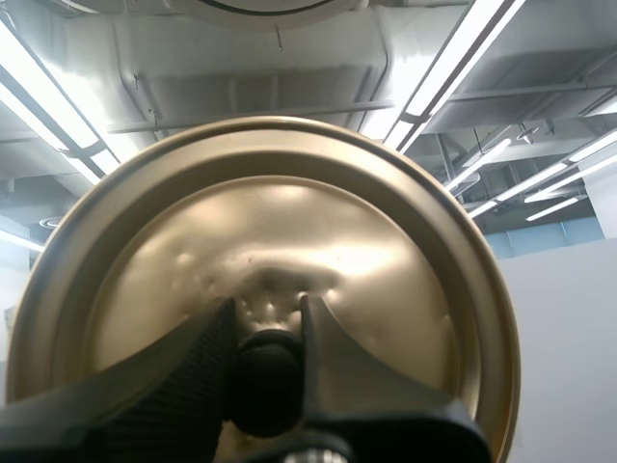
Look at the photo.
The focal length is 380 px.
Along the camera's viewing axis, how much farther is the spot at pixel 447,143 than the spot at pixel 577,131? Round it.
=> 0.6 m
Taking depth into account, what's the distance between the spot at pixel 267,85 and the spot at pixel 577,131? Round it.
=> 3.3 m
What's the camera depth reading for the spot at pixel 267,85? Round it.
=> 2.0 m
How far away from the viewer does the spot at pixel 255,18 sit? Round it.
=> 1.3 m
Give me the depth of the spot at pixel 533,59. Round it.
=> 2.3 m
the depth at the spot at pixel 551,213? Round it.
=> 5.6 m
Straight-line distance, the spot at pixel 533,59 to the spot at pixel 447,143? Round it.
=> 2.0 m
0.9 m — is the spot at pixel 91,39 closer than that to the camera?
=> no
